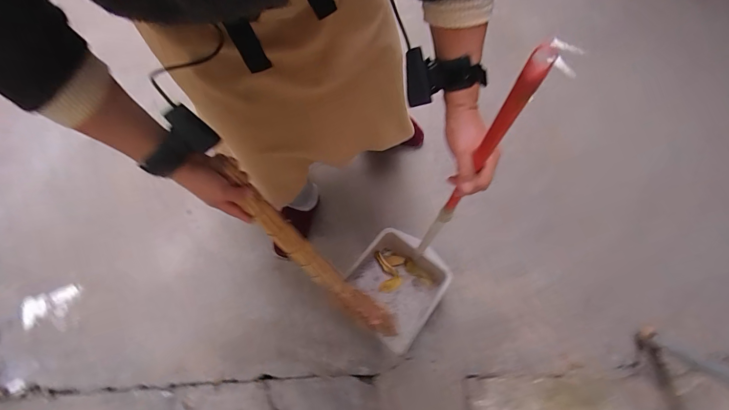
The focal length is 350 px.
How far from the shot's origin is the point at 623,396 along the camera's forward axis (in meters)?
0.883

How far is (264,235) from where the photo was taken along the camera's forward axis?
1038mm

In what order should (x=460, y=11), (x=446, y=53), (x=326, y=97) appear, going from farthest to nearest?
(x=326, y=97) → (x=446, y=53) → (x=460, y=11)

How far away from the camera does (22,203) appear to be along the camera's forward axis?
1.129 meters

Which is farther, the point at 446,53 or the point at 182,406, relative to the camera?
the point at 182,406

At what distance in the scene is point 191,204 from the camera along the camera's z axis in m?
1.104

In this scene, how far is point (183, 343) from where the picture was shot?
3.127 feet

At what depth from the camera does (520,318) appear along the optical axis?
967 millimetres

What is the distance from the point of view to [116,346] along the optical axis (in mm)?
944

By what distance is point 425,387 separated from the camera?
3.014 feet

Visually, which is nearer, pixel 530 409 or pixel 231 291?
pixel 530 409

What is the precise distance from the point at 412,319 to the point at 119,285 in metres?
0.839

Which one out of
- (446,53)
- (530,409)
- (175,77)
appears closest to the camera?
(446,53)

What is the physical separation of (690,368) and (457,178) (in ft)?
2.699

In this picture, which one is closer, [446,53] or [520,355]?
[446,53]

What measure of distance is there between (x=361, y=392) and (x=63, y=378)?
30.12 inches

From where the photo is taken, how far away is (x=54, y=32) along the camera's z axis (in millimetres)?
362

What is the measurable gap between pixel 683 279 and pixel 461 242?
2.578 ft

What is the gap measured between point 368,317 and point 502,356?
1.321 feet

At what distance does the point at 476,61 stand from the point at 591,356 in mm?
887

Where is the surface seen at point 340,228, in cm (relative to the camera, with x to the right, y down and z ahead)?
(-7.3, 7.1, 108.5)

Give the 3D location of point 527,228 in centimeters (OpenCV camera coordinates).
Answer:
(64.8, 9.2, 140.1)

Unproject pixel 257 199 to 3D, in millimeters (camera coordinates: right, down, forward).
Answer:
(-170, -9, 562)
